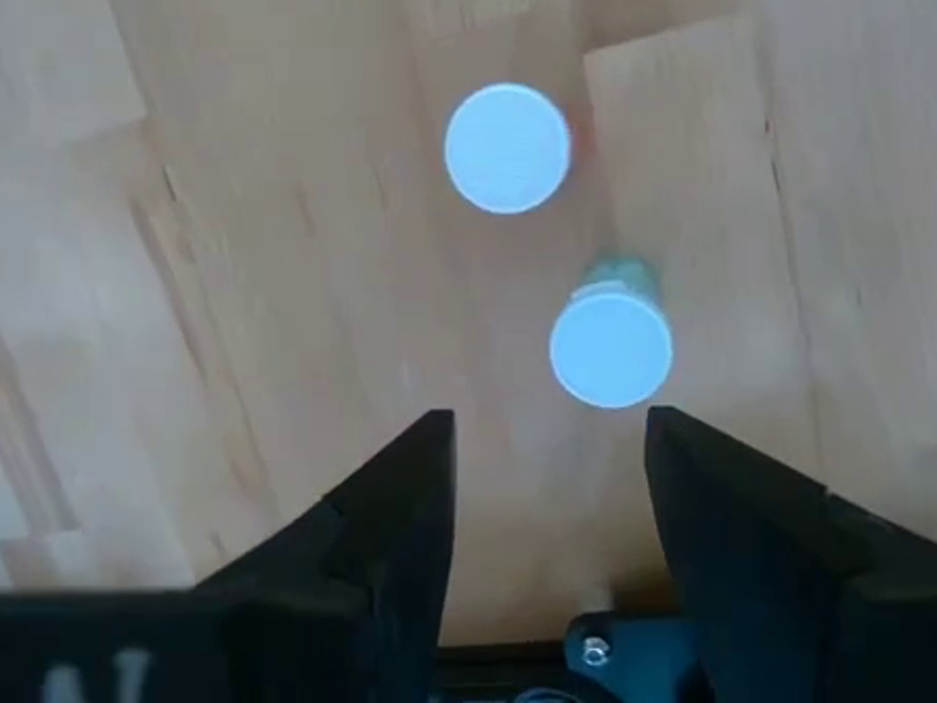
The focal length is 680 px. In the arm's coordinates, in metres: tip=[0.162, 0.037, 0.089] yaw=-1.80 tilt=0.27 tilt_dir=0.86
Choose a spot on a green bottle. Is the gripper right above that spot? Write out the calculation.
Green bottle: pixel (608, 343)
Going straight down, the gripper lands at: (589, 370)
Error right in the picture ≈ 0.004 m
Error up in the picture ≈ 0.006 m
Picture right, in the arm's axes = (cos(yaw), sin(yaw)) = (cos(-1.80), sin(-1.80)) = (-0.227, -0.974)
Picture up, in the arm's axes = (-sin(yaw), cos(yaw)) = (0.974, -0.227)
Move = error right * picture right + error up * picture up = 0.004 * (-0.227, -0.974) + 0.006 * (0.974, -0.227) = (0.005, -0.005) m
Goal = tip + move = (0.162, 0.037) + (0.005, -0.005) = (0.167, 0.032) m
Length of the move = sqrt(0.005^2 + (-0.005)^2) = 0.007 m
Lined up (within 0.02 m)? 0.007 < 0.02, so yes
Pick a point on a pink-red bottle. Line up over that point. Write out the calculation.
Pink-red bottle: pixel (508, 152)
Going straight down, the gripper lands at: (589, 370)
Error right in the picture ≈ -0.018 m
Error up in the picture ≈ 0.045 m
Picture right, in the arm's axes = (cos(yaw), sin(yaw)) = (cos(-1.80), sin(-1.80)) = (-0.227, -0.974)
Picture up, in the arm's axes = (-sin(yaw), cos(yaw)) = (0.974, -0.227)
Move = error right * picture right + error up * picture up = -0.018 * (-0.227, -0.974) + 0.045 * (0.974, -0.227) = (0.048, 0.007) m
Goal = tip + move = (0.162, 0.037) + (0.048, 0.007) = (0.210, 0.044) m
Length of the move = sqrt(0.048^2 + 0.007^2) = 0.049 m
Lined up to begin with (within 0.02 m)? 0.049 >= 0.02, so no
